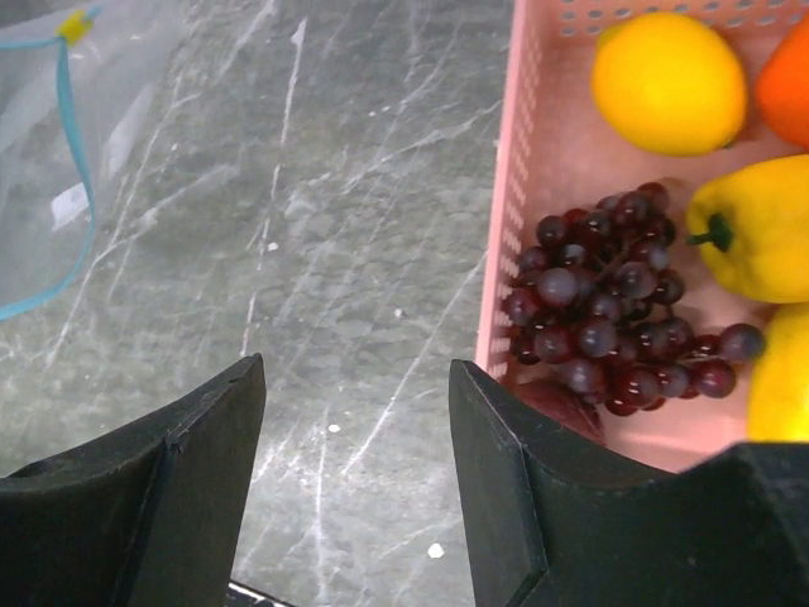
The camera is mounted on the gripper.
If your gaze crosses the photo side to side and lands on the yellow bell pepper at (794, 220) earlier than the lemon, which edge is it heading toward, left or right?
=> Left.
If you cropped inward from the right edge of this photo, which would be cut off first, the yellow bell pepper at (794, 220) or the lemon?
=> The yellow bell pepper.
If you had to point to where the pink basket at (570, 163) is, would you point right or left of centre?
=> Right.
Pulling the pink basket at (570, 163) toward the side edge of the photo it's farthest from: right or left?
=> Left.
